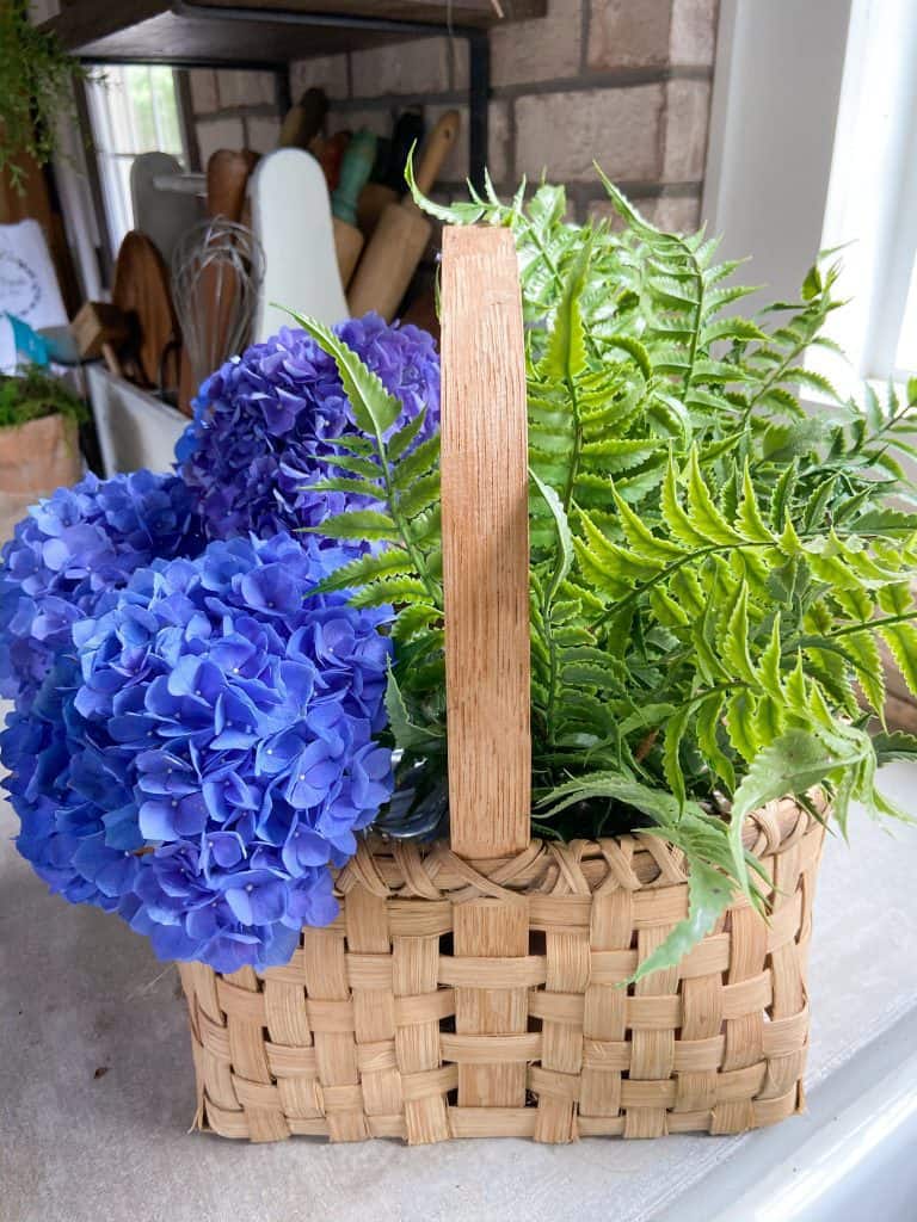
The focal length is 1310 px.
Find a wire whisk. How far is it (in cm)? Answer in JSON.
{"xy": [215, 291], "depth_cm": 128.2}
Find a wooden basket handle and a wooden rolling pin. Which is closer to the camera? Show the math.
Wooden basket handle: pixel (485, 545), depth ≈ 58.1 cm
Wooden rolling pin: pixel (401, 235), depth ≈ 122.4 cm
Depths: 58.1 < 122.4
Closer to the camera: wooden basket handle
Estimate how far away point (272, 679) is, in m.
0.613
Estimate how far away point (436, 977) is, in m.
0.653
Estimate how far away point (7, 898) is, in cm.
82.1
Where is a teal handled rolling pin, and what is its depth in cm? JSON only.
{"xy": [349, 202], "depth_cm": 126.5}
